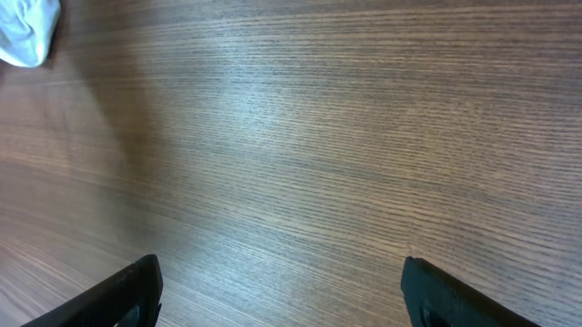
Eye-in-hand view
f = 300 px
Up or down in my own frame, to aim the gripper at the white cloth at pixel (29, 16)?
Up
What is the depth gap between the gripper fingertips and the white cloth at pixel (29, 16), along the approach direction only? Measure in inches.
~10.9 in
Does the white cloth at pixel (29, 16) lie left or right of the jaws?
Left
